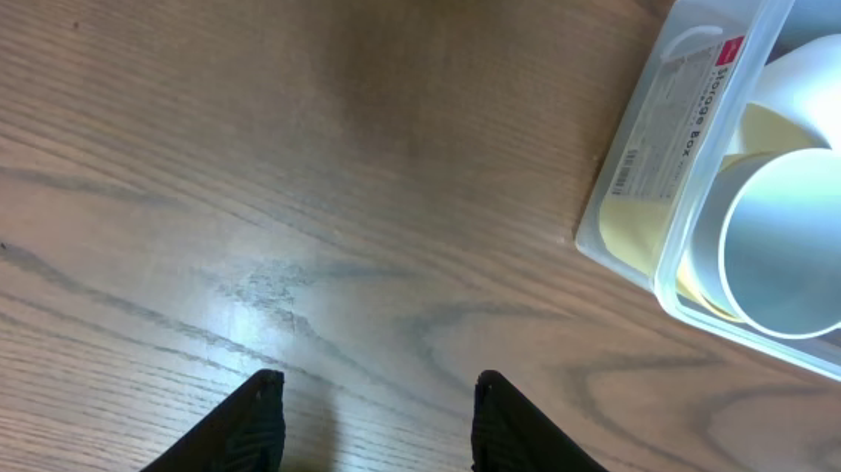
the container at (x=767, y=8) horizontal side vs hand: right
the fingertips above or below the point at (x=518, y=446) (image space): above
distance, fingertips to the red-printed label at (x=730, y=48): 22.1 cm
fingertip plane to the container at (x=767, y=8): 14.1 cm
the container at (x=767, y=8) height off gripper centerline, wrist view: up 6.8 cm
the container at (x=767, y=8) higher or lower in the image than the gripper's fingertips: higher
